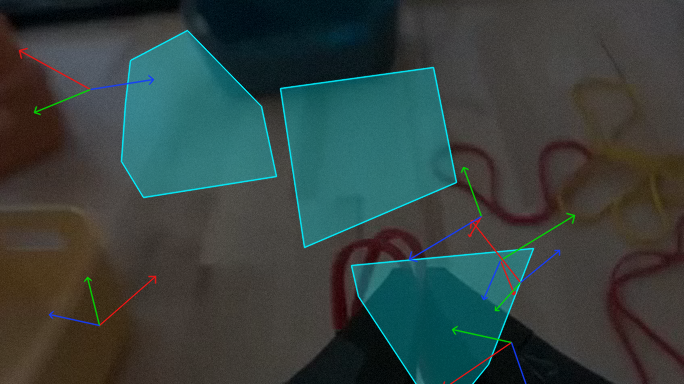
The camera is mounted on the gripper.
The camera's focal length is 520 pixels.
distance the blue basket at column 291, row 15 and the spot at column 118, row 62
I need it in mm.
about 158 mm
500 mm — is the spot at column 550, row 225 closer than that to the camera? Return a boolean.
true
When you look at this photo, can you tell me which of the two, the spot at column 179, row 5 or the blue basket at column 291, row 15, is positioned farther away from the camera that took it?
the spot at column 179, row 5
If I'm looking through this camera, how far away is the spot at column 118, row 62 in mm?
about 465 mm
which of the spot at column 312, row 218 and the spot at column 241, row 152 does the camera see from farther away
the spot at column 241, row 152
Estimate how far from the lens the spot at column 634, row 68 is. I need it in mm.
about 356 mm
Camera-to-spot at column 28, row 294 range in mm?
about 269 mm
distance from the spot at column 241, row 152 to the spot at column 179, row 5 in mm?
about 254 mm
